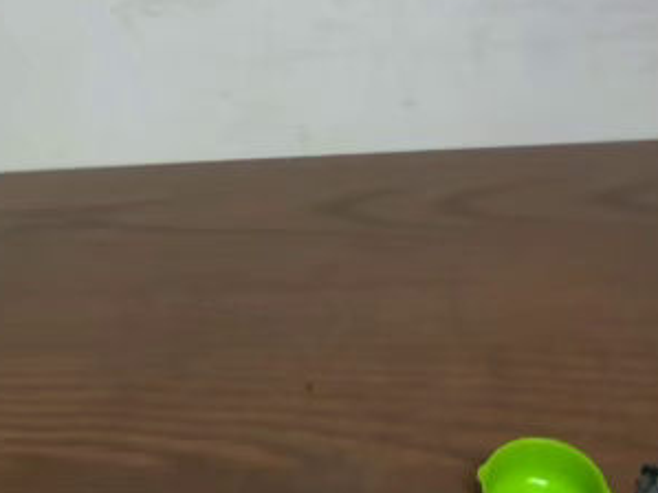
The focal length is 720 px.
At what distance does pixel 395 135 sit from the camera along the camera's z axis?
605 millimetres

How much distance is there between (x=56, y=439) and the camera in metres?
0.339

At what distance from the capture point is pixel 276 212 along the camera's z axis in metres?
0.533

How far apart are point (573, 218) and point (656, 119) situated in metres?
0.163

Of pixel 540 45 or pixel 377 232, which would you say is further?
pixel 540 45

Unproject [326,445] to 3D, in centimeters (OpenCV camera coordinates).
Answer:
(-0.1, 9.1, 32.6)

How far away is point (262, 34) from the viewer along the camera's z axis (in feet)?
1.861

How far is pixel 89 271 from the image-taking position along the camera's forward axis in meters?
0.473

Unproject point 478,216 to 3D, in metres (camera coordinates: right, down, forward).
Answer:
(0.104, -0.020, 0.506)

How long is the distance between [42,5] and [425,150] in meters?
0.331

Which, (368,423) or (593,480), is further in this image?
(368,423)

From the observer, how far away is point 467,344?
1.262 feet

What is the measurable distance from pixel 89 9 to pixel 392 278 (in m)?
0.331

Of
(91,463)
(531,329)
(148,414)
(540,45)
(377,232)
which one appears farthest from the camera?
(540,45)

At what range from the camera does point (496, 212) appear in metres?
0.511

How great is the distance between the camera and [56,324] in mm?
423

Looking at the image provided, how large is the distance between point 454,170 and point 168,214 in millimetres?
226

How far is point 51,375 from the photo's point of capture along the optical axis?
38.1 cm

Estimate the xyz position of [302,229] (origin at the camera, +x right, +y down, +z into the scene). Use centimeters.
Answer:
(-1.9, -1.1, 50.7)

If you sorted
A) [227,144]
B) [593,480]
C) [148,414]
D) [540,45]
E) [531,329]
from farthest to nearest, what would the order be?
[227,144] > [540,45] > [531,329] > [148,414] > [593,480]

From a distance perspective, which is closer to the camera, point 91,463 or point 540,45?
point 91,463

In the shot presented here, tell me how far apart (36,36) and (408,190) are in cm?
32.5

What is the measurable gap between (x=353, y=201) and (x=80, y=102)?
0.252 metres
